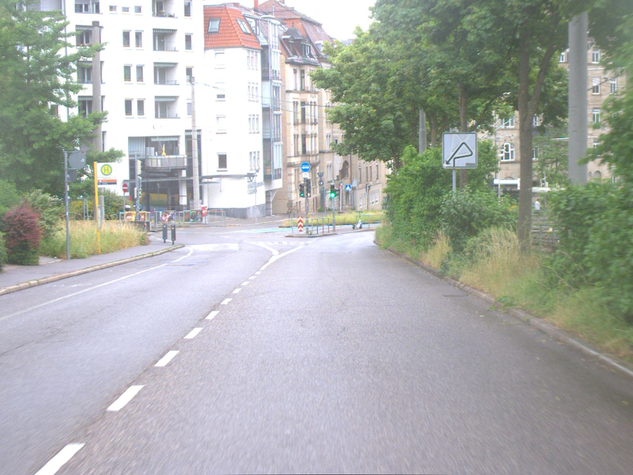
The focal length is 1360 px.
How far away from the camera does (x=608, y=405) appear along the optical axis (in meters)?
10.6

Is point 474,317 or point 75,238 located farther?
point 75,238

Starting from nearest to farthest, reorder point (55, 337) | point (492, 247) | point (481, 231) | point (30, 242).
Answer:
point (55, 337), point (492, 247), point (481, 231), point (30, 242)

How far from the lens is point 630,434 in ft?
30.8

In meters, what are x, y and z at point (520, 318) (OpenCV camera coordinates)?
(2.81, 1.10, 18.68)

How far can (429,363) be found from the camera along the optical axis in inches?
539

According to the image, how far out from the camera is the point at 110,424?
974cm

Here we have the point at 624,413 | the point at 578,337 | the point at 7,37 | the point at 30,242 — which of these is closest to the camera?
the point at 624,413

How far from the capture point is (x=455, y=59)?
31.4 m

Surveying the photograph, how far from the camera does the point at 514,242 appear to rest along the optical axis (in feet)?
80.8

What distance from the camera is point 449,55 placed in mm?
32098

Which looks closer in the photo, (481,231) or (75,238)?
(481,231)

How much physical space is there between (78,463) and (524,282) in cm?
1445

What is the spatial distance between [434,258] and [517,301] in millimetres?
16731

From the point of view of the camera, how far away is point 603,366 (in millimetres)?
12948

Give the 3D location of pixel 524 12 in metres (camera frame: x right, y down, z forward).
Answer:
(3.38, -3.63, 22.04)

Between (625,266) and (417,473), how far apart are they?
6575 mm

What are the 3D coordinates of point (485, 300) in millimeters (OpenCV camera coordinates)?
(2780, 1033, 22306)

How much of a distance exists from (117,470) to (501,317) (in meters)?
11.4

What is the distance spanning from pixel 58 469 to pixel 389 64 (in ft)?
122

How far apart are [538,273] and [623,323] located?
7.55 m

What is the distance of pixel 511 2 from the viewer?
2579 cm

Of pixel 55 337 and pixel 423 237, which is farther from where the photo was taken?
pixel 423 237
